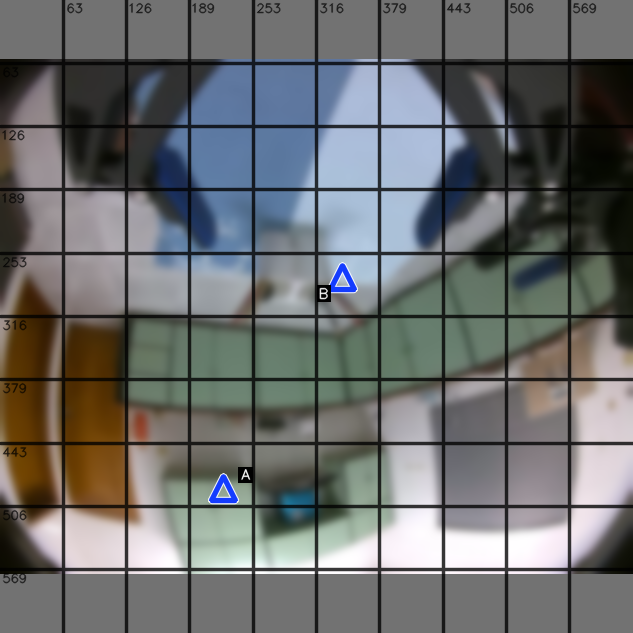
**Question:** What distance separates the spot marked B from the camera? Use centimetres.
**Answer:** About 64 cm.

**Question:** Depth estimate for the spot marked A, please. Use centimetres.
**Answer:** About 149 cm.

